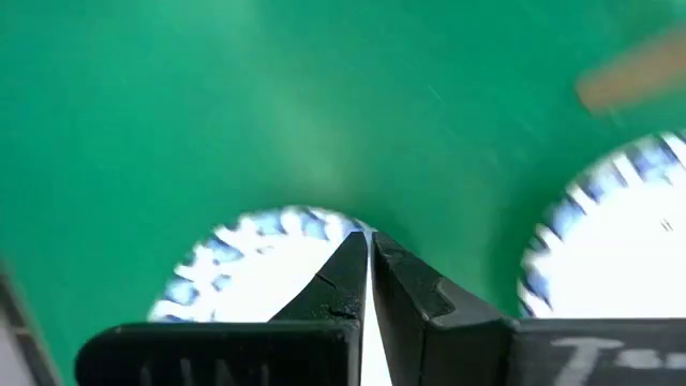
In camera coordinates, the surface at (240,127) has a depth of 0.252 m.
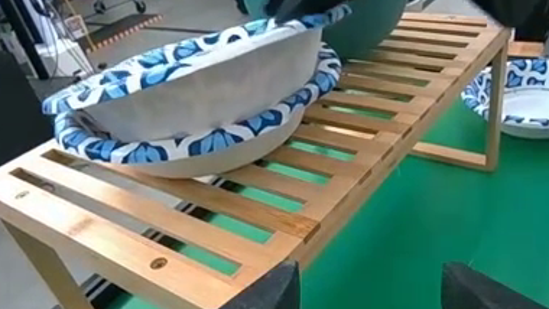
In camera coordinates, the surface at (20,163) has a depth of 0.351 m.
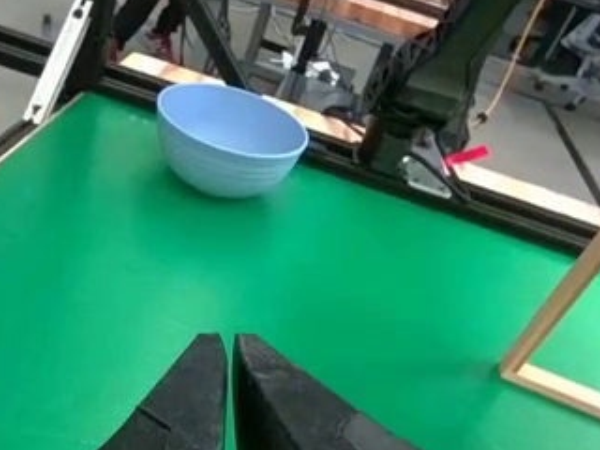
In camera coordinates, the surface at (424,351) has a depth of 0.514 m.
